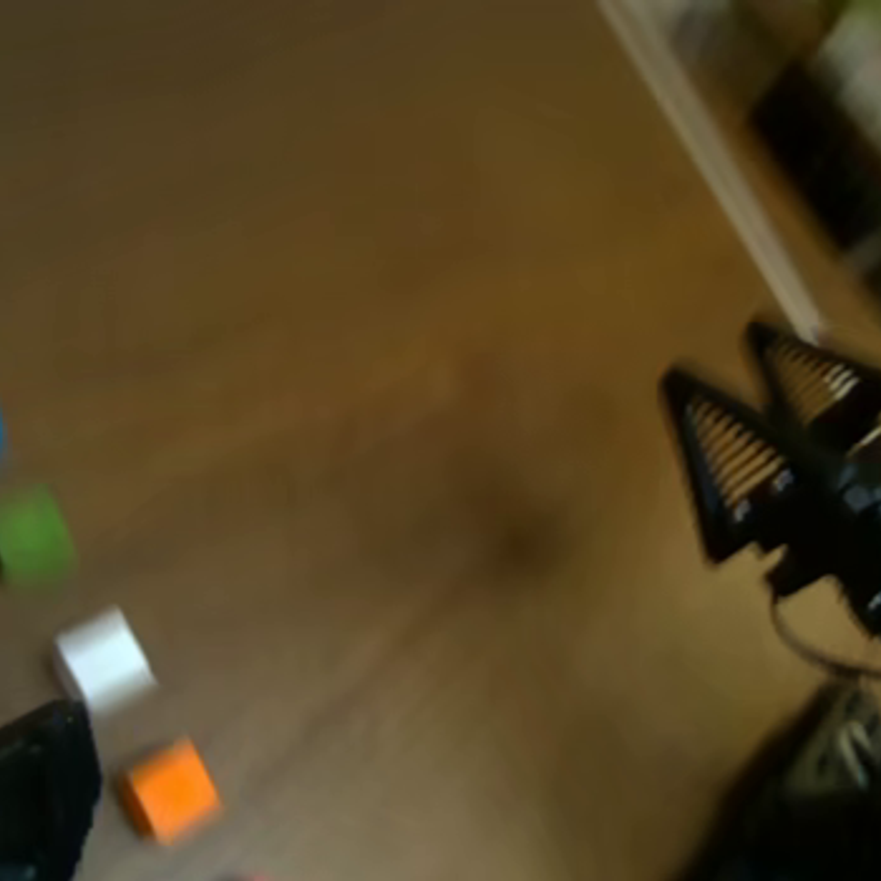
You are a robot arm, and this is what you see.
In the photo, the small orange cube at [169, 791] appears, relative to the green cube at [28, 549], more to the right.
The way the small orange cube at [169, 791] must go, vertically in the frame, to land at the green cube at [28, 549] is up.
